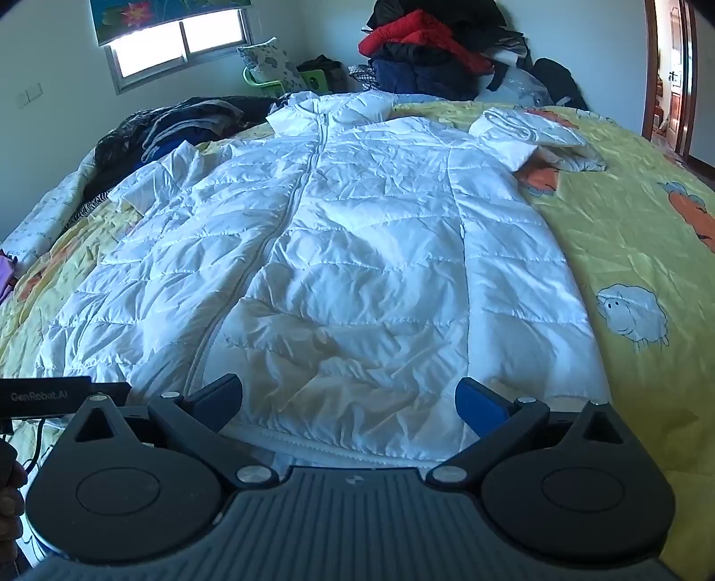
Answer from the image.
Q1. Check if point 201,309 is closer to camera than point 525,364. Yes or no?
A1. no

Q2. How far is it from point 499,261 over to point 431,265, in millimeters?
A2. 55 millimetres

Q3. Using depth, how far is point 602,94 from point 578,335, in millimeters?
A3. 2114 millimetres

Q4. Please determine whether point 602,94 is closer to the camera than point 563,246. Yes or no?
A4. no

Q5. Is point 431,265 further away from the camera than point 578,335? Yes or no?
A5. yes

